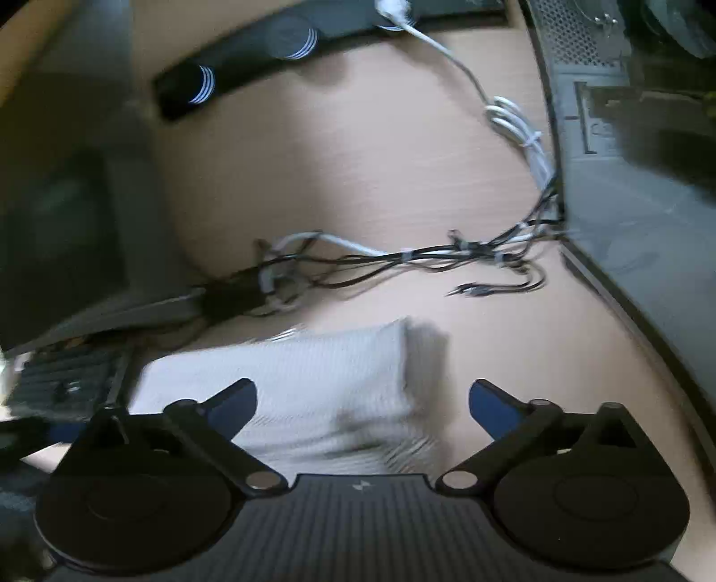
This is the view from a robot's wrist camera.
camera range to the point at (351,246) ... 41.2 cm
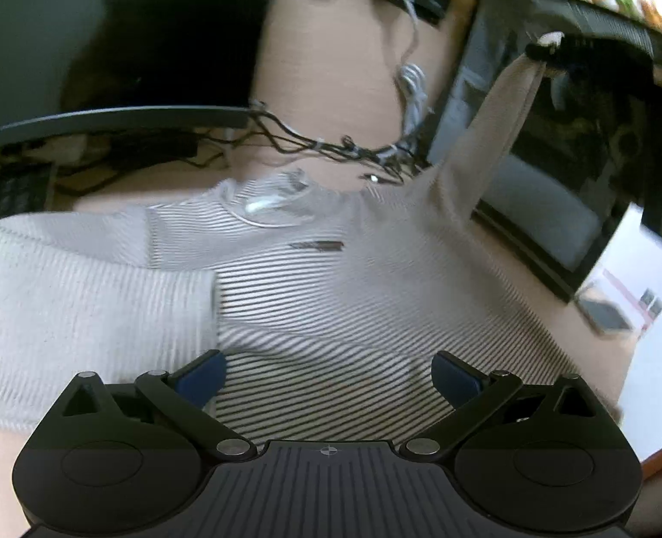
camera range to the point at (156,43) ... 16.0 cm
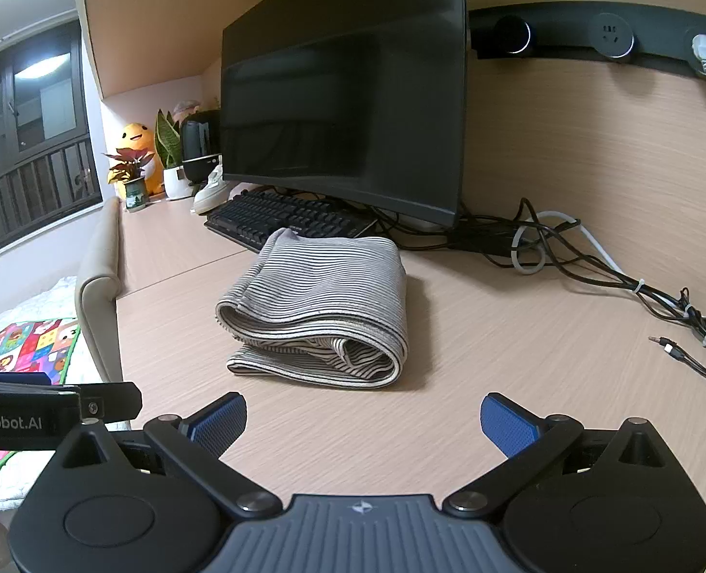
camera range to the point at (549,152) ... 42.2 cm
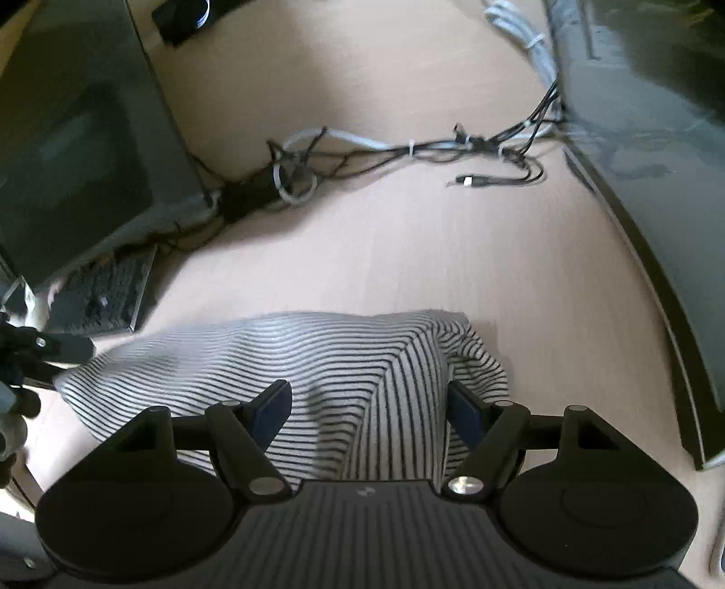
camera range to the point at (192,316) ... 34.3 cm
